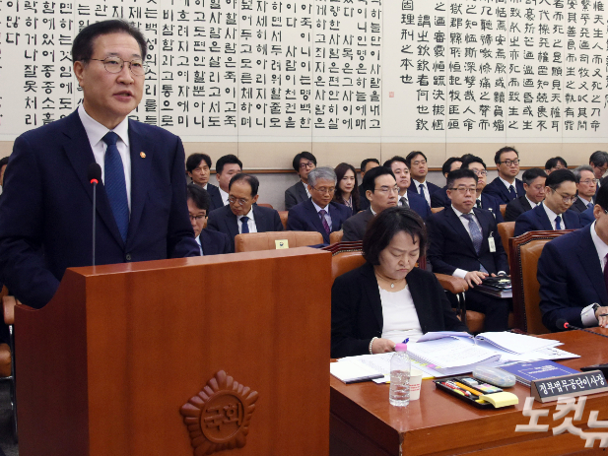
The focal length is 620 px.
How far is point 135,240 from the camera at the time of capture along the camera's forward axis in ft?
4.16

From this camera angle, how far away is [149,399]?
0.85 m

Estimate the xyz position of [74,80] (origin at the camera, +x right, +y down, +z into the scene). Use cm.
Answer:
(-178, -115, 483)

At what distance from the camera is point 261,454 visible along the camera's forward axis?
0.94m

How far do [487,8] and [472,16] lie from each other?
0.19 meters

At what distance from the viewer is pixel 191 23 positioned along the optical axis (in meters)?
5.11

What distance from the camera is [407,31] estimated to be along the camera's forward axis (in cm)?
589

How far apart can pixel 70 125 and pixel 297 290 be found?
686 millimetres

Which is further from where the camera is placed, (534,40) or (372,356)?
(534,40)

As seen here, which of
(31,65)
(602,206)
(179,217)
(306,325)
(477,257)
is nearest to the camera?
(306,325)

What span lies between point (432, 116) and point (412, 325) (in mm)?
4178

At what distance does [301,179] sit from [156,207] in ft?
13.8

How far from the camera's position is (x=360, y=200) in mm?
5295

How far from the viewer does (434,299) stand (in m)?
2.29

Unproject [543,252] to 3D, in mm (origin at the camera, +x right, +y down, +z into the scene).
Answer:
(962, 99, 2453)

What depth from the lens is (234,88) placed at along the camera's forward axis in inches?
208

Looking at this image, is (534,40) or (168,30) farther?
(534,40)

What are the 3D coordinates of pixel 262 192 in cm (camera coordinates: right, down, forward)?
(-37, -32, 557)

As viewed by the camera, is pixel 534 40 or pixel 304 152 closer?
pixel 304 152

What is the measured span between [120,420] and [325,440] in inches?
13.6

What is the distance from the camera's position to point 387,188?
3734mm

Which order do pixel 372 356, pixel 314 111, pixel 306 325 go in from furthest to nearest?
pixel 314 111
pixel 372 356
pixel 306 325

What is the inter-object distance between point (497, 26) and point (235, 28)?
9.15ft
